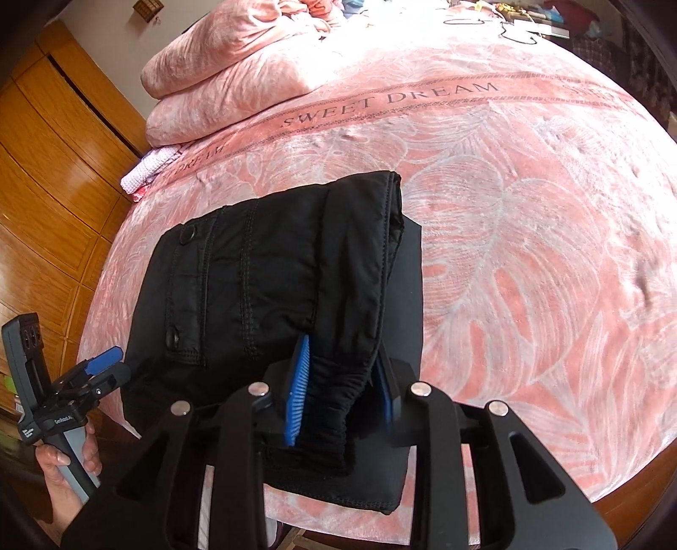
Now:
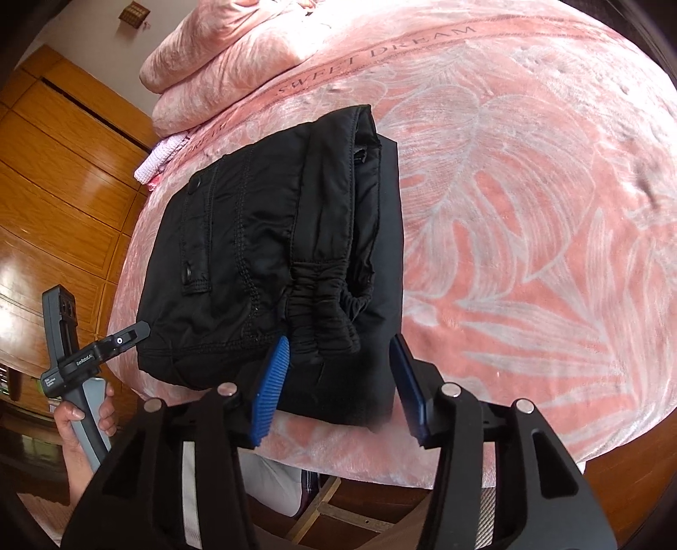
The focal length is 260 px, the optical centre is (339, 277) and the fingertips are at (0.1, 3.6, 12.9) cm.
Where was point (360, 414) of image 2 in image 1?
[374, 503]
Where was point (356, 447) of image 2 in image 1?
[368, 521]
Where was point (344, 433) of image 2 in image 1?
[356, 511]
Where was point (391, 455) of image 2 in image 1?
[401, 527]
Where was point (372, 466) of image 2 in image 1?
[383, 534]
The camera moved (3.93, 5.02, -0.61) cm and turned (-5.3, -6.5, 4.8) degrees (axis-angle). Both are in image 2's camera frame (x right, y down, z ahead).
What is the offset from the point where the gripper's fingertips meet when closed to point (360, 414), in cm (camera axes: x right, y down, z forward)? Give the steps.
Same point in image 1: (374, 503)
Lens distortion: too large to triangulate
Depth by eye: about 13.9 cm
Right of the camera: about 1.2 cm
Down from the camera: about 8.1 cm
Offset = (right, down, depth) - fingertips = (1.2, 8.1, 13.9) - (0.1, 3.6, 12.9) = (1.1, 4.5, 1.0) cm
Would closing now pinch that exact spot? no
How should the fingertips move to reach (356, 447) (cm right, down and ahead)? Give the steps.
Same point in image 1: (368, 521)
Lens distortion: too large to triangulate
Depth by eye: about 14.4 cm
Right of the camera: about 1.1 cm
Down from the camera: about 11.2 cm
Offset = (right, down, depth) - fingertips = (1.1, 11.2, 14.4) - (0.1, 3.6, 12.9) = (1.0, 7.6, 1.5) cm
Would closing now pinch that exact spot? no
